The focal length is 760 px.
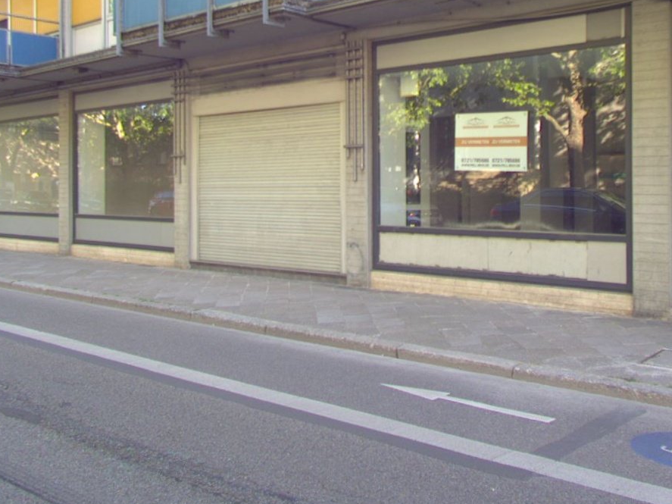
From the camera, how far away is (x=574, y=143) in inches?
759

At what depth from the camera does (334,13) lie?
9380 millimetres

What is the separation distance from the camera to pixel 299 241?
1142cm

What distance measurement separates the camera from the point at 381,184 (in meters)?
10.4

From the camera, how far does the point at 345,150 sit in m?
10.7

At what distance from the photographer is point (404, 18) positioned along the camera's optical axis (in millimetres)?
9698

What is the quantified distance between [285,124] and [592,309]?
535 centimetres

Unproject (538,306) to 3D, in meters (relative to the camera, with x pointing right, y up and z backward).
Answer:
(2.33, -0.60, -8.83)

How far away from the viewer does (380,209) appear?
10421 mm

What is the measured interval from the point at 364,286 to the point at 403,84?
276cm

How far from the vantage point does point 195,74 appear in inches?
496

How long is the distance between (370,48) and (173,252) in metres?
5.30

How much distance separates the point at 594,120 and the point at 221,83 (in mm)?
8297

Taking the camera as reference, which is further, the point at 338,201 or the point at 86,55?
the point at 86,55

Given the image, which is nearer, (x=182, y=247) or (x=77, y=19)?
(x=182, y=247)

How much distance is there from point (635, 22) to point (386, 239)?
418 centimetres

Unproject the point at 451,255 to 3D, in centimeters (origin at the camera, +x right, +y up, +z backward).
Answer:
(147, -3, -969)

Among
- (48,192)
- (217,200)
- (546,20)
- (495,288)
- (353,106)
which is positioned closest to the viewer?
(546,20)

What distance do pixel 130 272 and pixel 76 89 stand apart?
4.48m

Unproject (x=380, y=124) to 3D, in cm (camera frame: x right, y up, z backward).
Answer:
(62, 173, -1038)

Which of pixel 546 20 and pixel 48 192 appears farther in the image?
pixel 48 192

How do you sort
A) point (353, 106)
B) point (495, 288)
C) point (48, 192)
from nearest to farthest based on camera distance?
point (495, 288) < point (353, 106) < point (48, 192)

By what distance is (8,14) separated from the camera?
17.2 metres
